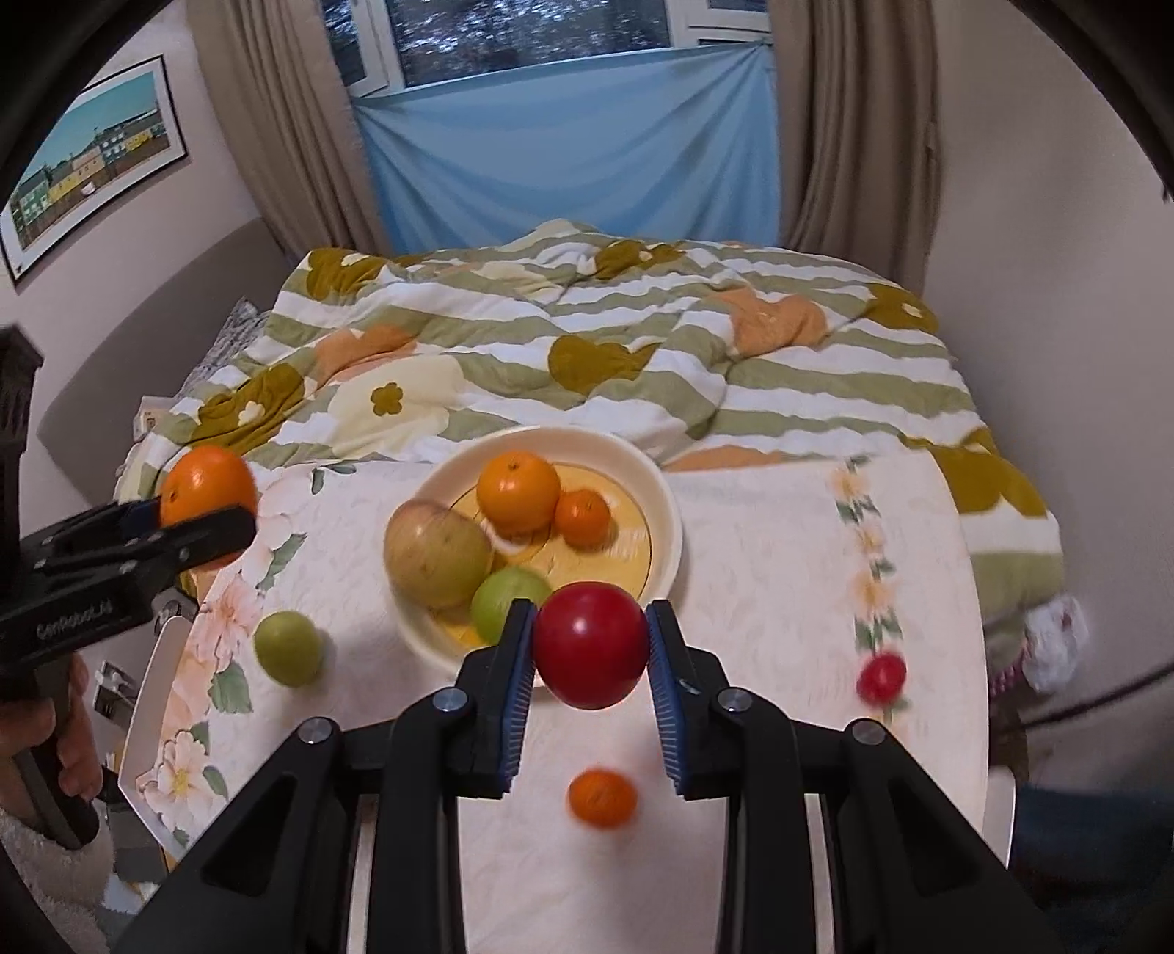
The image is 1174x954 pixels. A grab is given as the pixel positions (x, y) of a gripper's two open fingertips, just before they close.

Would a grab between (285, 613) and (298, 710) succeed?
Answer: Yes

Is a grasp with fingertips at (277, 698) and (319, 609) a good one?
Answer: Yes

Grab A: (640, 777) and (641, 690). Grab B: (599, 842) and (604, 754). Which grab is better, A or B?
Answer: B

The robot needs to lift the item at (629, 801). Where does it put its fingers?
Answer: [[600, 753], [606, 843]]

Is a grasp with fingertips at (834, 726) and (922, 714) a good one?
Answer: No

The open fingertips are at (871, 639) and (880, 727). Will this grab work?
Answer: Yes

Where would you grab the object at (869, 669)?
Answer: [[860, 649], [895, 716]]

